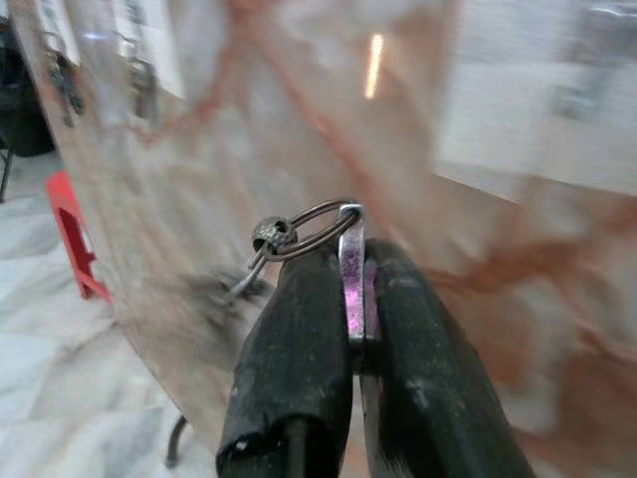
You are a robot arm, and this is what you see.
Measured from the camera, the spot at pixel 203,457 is 889 mm away.
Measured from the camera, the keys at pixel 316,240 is 87 mm away.
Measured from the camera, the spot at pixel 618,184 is 115 mm away.
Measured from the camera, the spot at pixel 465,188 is 150 mm away.
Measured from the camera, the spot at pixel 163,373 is 724 mm away.
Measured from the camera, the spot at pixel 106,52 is 346 mm away.
